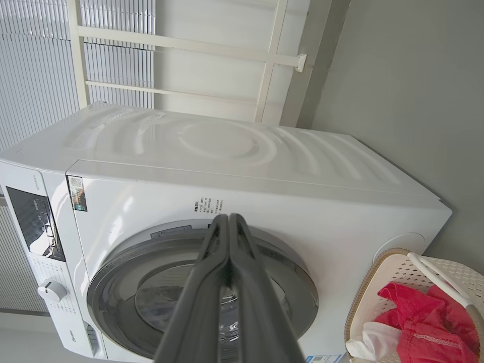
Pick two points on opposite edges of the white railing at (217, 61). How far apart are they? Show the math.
Actual span ≈ 95.7 cm
Edges: (73, 61), (304, 61)
Span in the image = 304 - 73 = 231 px
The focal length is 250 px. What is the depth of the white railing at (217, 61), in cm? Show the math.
Distance = focal length · actual span / span in the image = 250 · 95.7 / 231 = 103.6 cm
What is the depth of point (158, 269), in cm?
44.8
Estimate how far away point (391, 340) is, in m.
0.45
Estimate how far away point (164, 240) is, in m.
0.39
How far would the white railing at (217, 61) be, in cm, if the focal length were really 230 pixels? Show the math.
Distance = focal length · actual span / span in the image = 230 · 95.7 / 231 = 95.3 cm
